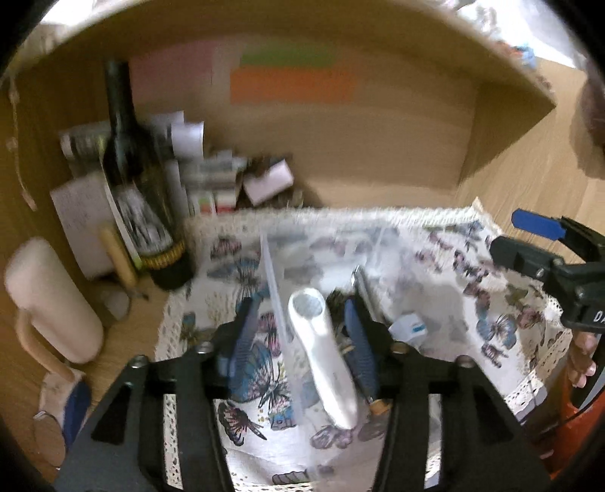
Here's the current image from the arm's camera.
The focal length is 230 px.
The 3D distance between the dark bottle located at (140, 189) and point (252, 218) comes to 16.9 cm.
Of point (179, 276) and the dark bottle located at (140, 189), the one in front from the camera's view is the dark bottle located at (140, 189).
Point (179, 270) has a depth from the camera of 26.7 cm.
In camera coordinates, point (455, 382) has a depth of 5.8 cm.
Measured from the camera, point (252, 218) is 33.0 cm away.
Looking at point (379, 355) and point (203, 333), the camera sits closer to point (379, 355).
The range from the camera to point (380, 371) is 7.0 cm.
